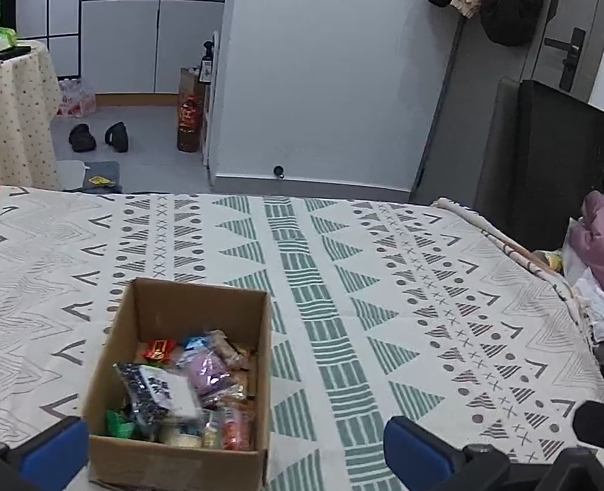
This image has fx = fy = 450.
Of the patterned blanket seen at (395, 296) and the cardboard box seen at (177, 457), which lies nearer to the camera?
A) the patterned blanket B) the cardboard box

B) the cardboard box

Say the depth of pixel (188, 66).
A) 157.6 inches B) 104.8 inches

B) 104.8 inches

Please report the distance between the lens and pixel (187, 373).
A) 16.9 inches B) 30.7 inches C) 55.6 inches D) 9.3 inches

A) 16.9 inches

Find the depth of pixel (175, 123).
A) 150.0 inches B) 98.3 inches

B) 98.3 inches

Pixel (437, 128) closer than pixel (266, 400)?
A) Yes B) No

B) No

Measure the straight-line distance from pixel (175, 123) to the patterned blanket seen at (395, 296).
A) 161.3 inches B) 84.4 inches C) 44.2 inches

B) 84.4 inches

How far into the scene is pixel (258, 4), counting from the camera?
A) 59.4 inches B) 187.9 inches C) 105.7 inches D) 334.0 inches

A) 59.4 inches

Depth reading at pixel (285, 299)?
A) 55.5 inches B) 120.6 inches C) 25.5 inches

C) 25.5 inches

